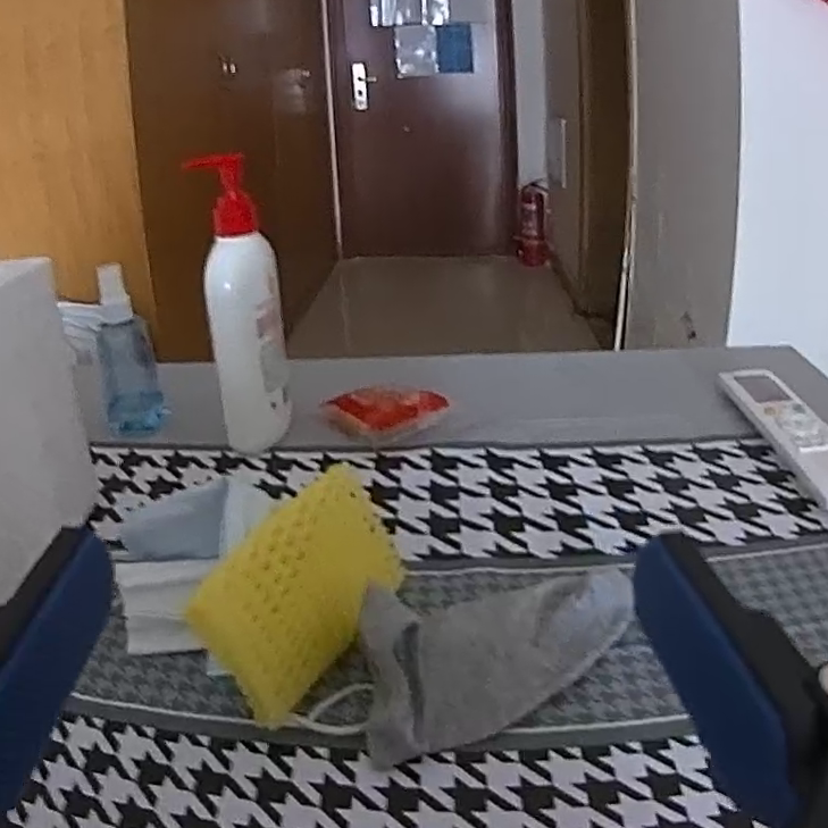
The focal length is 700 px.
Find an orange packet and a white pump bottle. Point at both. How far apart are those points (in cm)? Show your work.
Orange packet: at (390, 411), depth ~ 47.1 cm
White pump bottle: at (247, 342), depth ~ 44.3 cm
Gap across the image ~ 10.4 cm
Depth gap = 47.1 - 44.3 = 2.8 cm
Total distance = sqrt(gap across the image**2 + depth gap**2) = sqrt(10.4**2 + 2.8**2) = 10.8 cm
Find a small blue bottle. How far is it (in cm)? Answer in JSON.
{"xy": [125, 366], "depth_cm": 49.3}
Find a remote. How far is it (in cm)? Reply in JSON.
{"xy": [804, 440], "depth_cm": 38.8}
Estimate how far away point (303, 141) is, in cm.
315.9
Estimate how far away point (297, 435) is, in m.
0.490
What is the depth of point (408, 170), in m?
3.847
